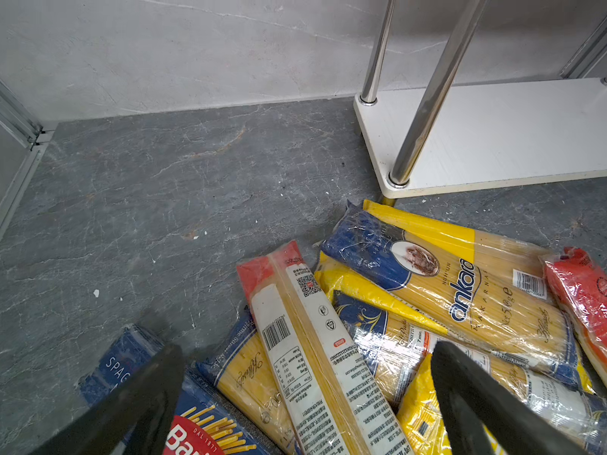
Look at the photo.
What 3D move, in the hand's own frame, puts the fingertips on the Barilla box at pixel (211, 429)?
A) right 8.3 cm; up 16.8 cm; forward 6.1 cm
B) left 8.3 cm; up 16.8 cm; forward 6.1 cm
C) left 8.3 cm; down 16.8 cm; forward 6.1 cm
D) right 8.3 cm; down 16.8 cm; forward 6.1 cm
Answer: C
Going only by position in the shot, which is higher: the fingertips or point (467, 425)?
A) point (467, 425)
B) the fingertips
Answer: B
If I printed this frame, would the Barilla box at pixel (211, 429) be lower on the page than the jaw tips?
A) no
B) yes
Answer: B
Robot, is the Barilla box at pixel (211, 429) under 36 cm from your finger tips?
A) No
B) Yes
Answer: B
